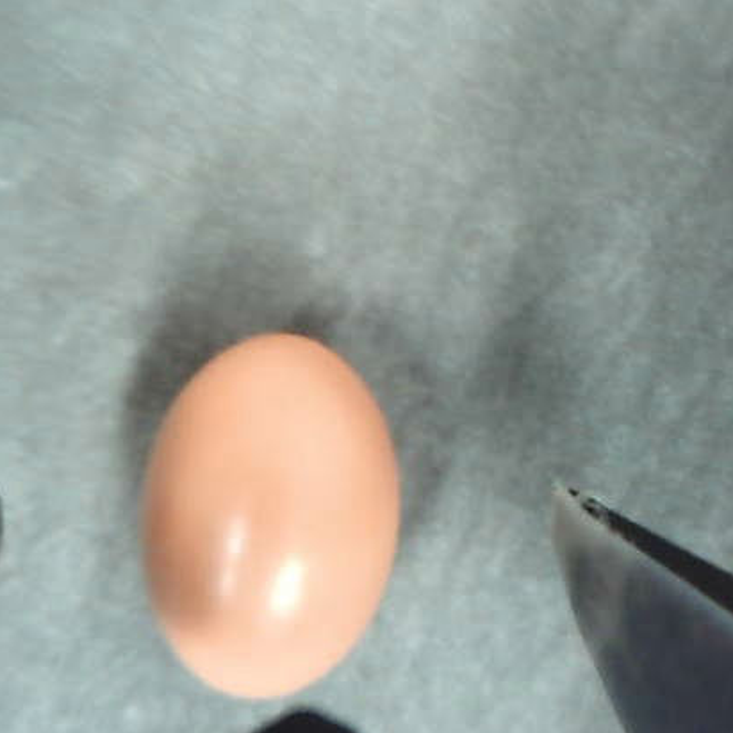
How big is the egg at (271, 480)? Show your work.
True size: about 5.8 cm
Endpoints: (271, 334), (271, 696)
Apparent size = 696 - 334 = 362 px
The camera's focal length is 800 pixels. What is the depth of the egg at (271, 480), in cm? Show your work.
Depth = focal length * true size / apparent size = 800 * 5.8 / 362 = 12.8 cm
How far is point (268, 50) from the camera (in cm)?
16.0
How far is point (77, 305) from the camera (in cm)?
16.0
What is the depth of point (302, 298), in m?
0.157
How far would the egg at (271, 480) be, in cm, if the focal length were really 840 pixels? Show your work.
Depth = focal length * true size / apparent size = 840 * 5.8 / 362 = 13.5 cm
